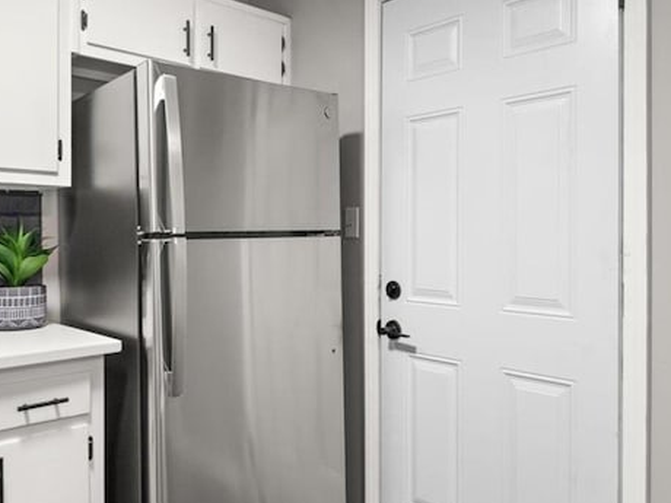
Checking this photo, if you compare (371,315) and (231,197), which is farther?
(371,315)

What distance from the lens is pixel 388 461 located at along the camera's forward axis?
2.28 m

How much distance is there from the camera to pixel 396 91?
2.23m

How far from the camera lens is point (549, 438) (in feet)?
6.06

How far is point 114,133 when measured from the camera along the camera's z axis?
6.27 ft

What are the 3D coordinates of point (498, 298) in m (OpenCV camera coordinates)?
(0.50, 0.15, 1.95)

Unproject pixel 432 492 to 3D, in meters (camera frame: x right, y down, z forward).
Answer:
(0.33, 0.83, 2.14)

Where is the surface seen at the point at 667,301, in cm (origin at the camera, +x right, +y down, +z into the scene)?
(83, 13, 162)

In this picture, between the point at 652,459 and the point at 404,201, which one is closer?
the point at 652,459

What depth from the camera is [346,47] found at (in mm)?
2412

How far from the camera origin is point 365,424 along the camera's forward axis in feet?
7.67

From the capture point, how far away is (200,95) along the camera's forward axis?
1.84 meters

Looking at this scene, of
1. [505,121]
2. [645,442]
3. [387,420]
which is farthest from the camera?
[387,420]

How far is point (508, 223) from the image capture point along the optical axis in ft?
6.32

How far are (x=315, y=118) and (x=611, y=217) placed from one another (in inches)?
39.0

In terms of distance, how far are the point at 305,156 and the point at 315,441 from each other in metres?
0.99

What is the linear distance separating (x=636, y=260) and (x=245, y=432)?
1.23 m

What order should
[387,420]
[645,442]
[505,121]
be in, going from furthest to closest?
[387,420] > [505,121] > [645,442]

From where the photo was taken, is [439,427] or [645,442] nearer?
[645,442]

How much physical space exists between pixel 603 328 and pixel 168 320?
1.21 m

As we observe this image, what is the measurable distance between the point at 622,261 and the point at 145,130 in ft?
4.47

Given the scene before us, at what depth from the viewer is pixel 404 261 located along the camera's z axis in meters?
2.21

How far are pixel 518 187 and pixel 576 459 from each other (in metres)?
0.80
